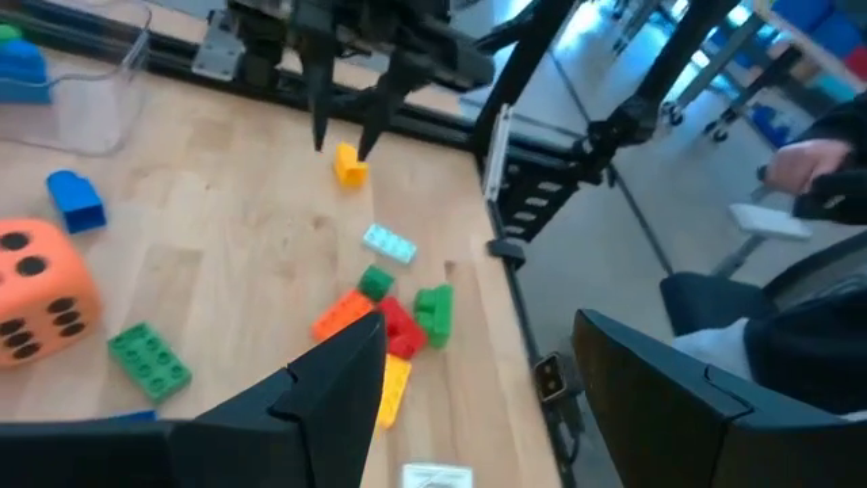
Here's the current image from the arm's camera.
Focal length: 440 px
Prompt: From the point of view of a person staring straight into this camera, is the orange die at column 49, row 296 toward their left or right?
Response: Right

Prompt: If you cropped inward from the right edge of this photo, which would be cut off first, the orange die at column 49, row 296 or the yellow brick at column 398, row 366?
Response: The yellow brick

